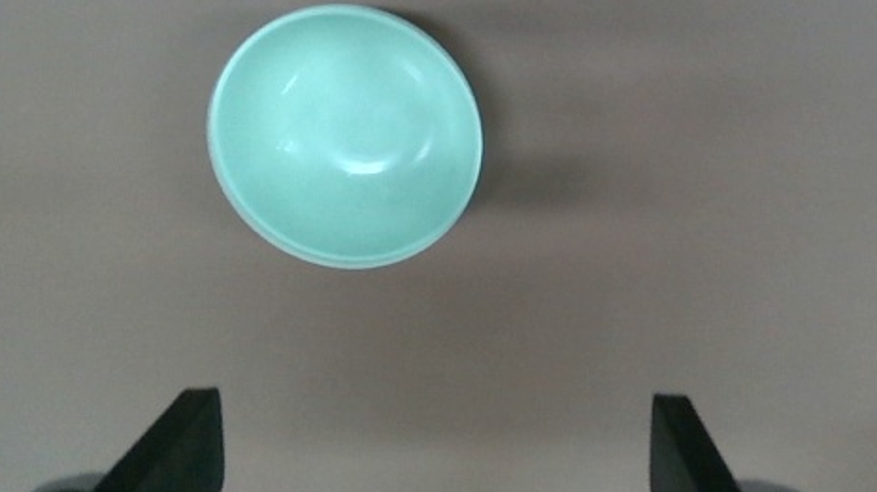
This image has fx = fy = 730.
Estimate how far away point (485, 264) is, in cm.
44.1
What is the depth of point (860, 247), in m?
0.432
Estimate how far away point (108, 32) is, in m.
0.396
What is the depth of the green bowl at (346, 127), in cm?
36.6
